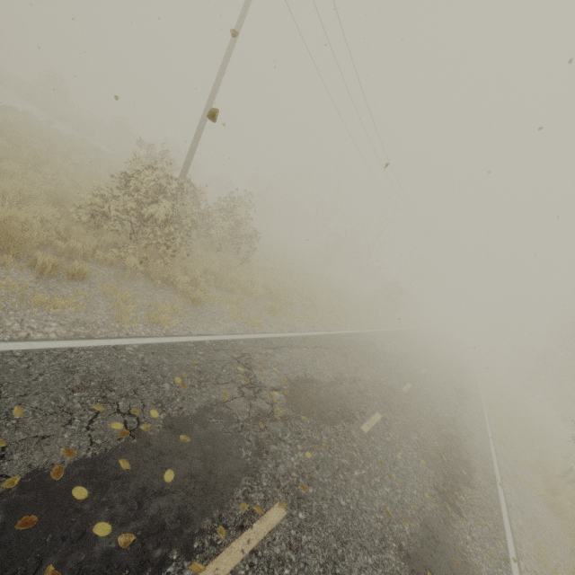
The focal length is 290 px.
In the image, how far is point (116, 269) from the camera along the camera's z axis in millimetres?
7488

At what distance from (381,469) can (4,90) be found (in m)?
32.6

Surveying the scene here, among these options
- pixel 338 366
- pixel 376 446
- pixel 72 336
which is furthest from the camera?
pixel 338 366

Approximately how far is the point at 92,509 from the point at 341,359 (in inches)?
332

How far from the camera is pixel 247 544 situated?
327 centimetres

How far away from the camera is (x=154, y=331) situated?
6.08 m

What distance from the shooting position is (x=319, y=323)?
530 inches

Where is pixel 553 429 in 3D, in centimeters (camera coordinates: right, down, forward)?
(2141, 1145, 2311)

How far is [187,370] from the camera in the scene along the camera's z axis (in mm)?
5312

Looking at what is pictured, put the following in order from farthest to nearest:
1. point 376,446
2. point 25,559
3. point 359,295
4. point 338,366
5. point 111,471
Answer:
1. point 359,295
2. point 338,366
3. point 376,446
4. point 111,471
5. point 25,559

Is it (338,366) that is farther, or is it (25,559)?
(338,366)

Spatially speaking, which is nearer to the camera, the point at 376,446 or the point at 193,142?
the point at 376,446

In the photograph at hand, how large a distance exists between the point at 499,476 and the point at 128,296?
12.4 metres

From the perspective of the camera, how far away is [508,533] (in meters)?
6.75

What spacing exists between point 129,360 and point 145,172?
5602mm

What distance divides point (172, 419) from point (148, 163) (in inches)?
579

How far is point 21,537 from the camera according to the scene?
93.2 inches

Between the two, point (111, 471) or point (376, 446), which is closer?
point (111, 471)

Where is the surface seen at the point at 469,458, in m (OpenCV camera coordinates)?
(5.76, 5.42, 9.10)

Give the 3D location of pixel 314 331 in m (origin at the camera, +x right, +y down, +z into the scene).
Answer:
(1.10, 1.81, 11.95)

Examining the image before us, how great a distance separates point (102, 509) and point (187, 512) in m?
0.86
